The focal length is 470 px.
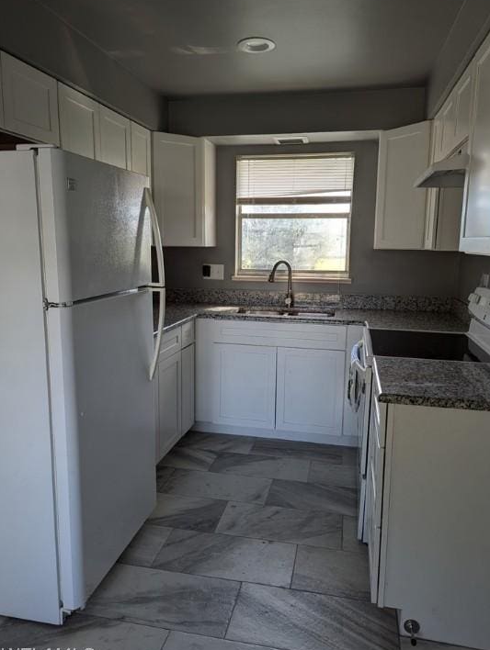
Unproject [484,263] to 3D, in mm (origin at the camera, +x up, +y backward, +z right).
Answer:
(360, -2721, 1386)

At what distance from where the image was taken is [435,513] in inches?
61.7

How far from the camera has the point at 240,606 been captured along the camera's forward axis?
5.97ft

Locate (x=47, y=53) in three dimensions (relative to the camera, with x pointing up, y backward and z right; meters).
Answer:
(1.26, -2.19, -0.91)

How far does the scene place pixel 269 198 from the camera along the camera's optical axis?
3.69 m

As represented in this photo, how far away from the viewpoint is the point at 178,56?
2.73 m

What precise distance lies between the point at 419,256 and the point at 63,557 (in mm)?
2952

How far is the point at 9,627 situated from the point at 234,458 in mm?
1572

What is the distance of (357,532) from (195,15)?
8.46 feet

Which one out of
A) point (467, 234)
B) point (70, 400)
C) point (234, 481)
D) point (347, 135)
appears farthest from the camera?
point (347, 135)

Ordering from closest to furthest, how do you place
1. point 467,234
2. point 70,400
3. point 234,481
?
point 70,400 → point 467,234 → point 234,481

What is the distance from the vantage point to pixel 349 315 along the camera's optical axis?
330cm

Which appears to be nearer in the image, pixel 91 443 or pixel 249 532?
pixel 91 443

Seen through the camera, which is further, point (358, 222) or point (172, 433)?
point (358, 222)

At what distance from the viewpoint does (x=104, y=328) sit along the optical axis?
5.90 ft

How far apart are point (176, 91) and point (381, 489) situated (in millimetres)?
3018

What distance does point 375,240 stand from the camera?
3218mm

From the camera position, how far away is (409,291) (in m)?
3.53

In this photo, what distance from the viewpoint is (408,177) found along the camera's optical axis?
3.07m

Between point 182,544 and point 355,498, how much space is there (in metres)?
0.98

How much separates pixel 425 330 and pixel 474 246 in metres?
0.93

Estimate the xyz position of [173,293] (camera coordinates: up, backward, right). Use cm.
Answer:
(26, -392, -59)

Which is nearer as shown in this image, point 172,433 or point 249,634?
point 249,634
